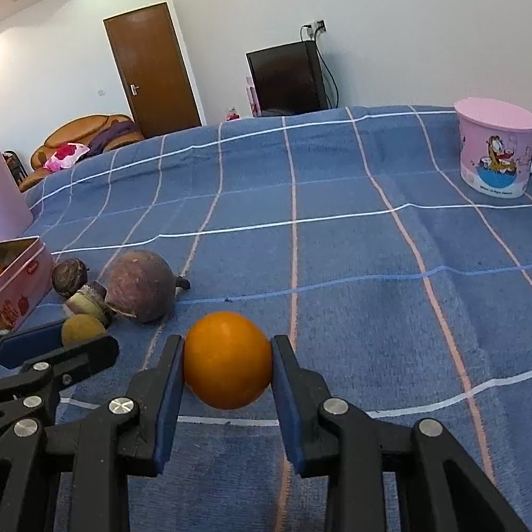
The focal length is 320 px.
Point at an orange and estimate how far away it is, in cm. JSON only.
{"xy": [227, 359], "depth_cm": 10.3}
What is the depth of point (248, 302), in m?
0.21
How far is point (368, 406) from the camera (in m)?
0.13
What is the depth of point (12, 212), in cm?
47.0
